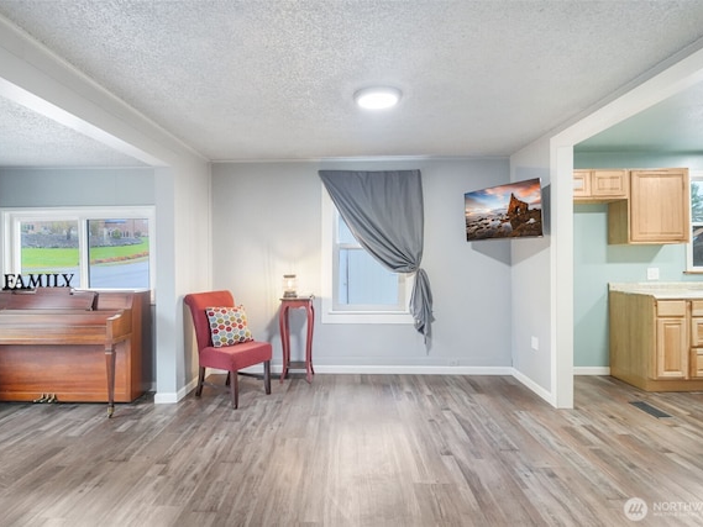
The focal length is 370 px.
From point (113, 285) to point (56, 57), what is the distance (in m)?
2.67

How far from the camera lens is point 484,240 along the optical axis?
3.81m

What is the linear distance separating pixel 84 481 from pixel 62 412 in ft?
4.57

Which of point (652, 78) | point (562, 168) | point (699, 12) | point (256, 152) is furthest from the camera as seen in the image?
point (256, 152)

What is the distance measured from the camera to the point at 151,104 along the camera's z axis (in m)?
2.64

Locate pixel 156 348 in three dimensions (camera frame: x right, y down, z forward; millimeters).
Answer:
(-1922, 838, 3566)

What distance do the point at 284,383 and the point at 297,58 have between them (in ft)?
10.1

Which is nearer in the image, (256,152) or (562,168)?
(562,168)

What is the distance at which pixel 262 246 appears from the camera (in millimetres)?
4283

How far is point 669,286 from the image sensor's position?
13.5ft

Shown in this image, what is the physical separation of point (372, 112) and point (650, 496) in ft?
9.76

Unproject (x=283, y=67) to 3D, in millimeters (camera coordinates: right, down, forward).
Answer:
(-398, -1145, 2135)

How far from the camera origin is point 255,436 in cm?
276

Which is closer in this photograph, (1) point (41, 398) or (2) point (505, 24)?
(2) point (505, 24)

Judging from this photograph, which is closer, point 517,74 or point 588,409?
point 517,74

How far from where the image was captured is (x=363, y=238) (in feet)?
13.8

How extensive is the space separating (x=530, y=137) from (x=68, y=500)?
4.42 metres

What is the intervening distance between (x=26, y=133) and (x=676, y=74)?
459 centimetres

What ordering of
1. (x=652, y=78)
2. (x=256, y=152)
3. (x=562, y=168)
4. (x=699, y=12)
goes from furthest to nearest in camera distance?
(x=256, y=152)
(x=562, y=168)
(x=652, y=78)
(x=699, y=12)

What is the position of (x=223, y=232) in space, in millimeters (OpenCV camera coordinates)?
(-1515, -362, 4286)

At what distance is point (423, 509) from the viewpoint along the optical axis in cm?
195

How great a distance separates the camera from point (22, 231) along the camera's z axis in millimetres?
4052

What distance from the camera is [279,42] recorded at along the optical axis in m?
1.89
